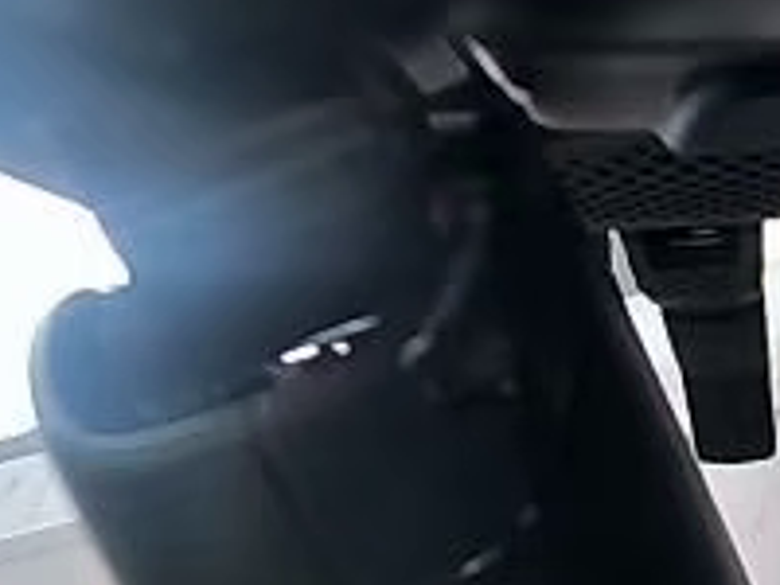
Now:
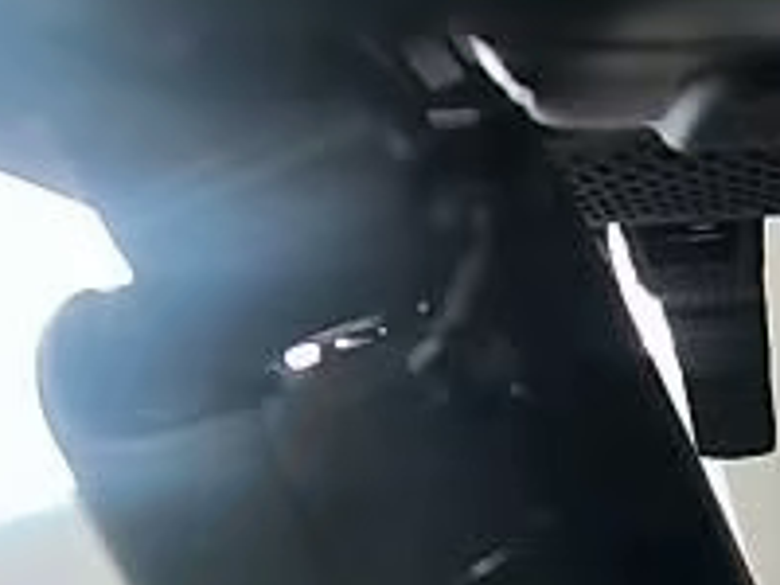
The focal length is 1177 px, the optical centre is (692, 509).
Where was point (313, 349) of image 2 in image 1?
moved
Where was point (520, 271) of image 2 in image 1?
on the gripper
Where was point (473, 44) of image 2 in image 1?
on the gripper
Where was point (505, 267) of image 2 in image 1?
on the gripper
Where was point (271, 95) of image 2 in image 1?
on the gripper
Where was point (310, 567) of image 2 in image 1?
on the gripper
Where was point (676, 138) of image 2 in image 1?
on the gripper
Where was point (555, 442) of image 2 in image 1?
on the gripper
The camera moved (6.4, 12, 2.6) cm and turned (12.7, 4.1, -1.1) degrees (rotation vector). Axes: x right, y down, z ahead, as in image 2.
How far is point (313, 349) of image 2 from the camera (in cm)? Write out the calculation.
In image 1: it moved, so can't triangulate
Depth ≈ 5.8 cm
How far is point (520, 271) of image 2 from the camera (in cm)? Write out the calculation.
In image 1: it moves with the camera, so can't triangulate
Depth ≈ 6.0 cm
